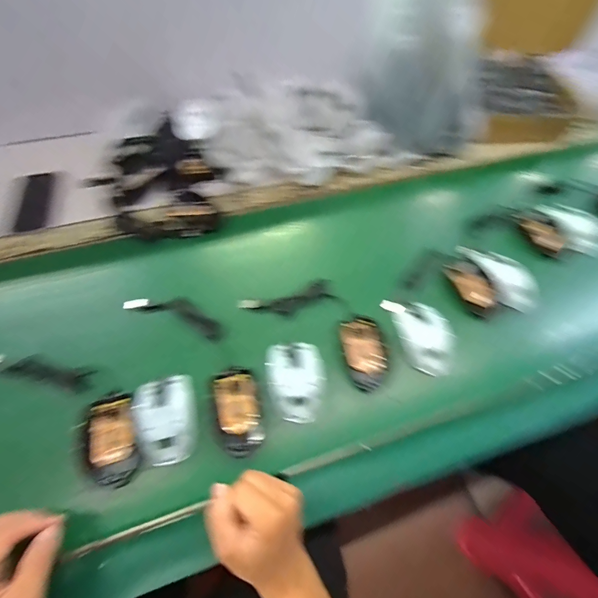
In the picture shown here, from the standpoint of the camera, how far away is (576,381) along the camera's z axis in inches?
17.01

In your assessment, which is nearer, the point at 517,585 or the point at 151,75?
the point at 151,75

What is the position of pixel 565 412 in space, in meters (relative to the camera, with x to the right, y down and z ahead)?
(0.335, 0.143, 0.412)

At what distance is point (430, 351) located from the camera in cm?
44.0

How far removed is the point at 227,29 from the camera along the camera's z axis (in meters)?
0.65

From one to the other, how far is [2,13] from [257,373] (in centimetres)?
40.8

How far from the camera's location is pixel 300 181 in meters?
0.59

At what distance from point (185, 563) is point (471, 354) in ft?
1.42

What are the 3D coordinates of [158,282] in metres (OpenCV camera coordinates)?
(-0.253, -0.030, 0.590)

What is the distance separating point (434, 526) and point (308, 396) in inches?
40.16

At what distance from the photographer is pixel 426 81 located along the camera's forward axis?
19.70 inches

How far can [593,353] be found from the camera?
45.7 centimetres

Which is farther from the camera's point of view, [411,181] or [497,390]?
[411,181]

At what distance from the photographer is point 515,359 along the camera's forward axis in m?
0.46

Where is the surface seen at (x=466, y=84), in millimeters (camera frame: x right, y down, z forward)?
(275, -351, 535)

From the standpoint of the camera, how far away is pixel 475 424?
0.41 m

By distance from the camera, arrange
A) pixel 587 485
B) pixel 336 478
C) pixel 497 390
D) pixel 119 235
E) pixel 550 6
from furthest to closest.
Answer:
pixel 550 6
pixel 587 485
pixel 119 235
pixel 497 390
pixel 336 478

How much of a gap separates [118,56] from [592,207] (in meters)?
0.83

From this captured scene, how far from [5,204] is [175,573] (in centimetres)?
59.9

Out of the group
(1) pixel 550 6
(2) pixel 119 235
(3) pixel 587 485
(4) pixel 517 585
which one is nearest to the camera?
(2) pixel 119 235

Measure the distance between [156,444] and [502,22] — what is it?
1593mm

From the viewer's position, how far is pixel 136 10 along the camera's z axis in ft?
1.53

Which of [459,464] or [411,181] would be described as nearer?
[459,464]
